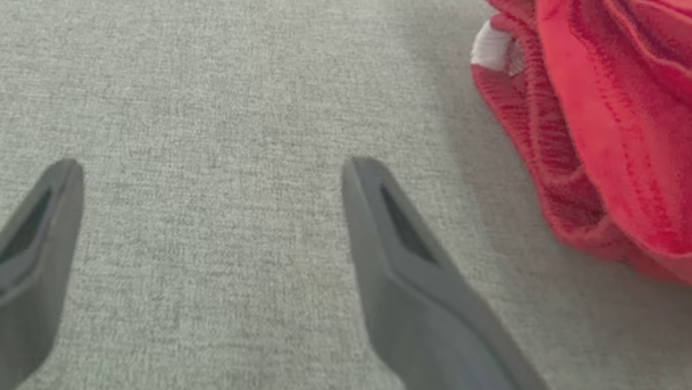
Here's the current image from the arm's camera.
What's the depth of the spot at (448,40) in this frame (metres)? 0.279
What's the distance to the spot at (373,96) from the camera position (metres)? 0.240
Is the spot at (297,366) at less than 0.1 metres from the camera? no
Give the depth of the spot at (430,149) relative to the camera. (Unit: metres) 0.228
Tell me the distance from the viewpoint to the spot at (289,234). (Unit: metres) 0.190
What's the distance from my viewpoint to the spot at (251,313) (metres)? 0.171
